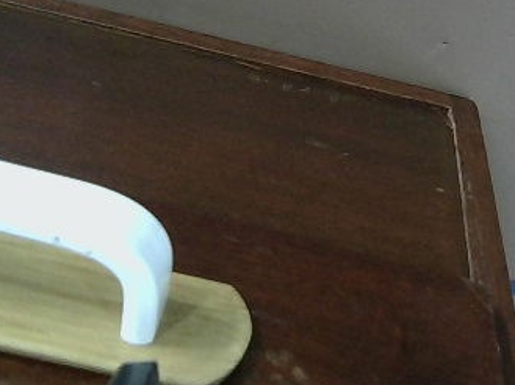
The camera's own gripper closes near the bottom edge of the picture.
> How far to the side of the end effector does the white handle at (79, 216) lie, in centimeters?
left 6 centimeters
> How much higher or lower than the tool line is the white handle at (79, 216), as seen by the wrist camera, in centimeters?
up 4 centimeters
